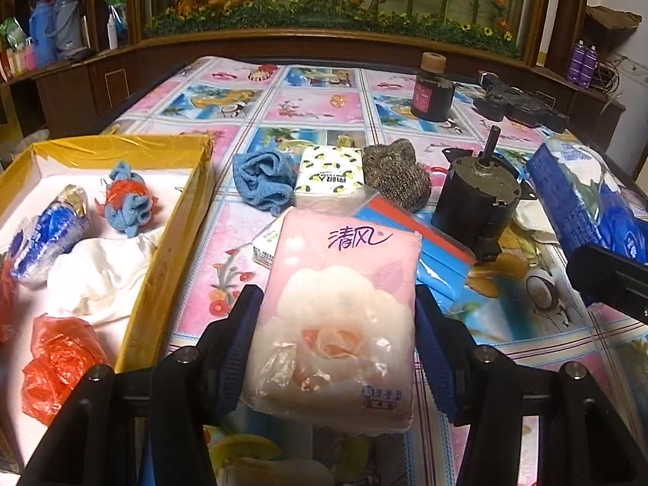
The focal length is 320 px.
Which is the more faraway one, the white cloth at pixel <98, 278> or the pink tissue pack at pixel <338, 319>?
The white cloth.
Which is the more faraway one, the small lemon-print pack at pixel <330, 174> or the hard motor at pixel <478, 195>?
The small lemon-print pack.
Which is the more faraway one, the blue cloth at pixel <265, 180> or the yellow box at pixel <181, 232>?
The blue cloth.
What's the distance from my viewpoint to the knitted pouch at pixel <398, 174> (m)?
0.238 meters.
To pick up the blue cloth at pixel <265, 180>, how wide is it across (m)?
0.047 meters.
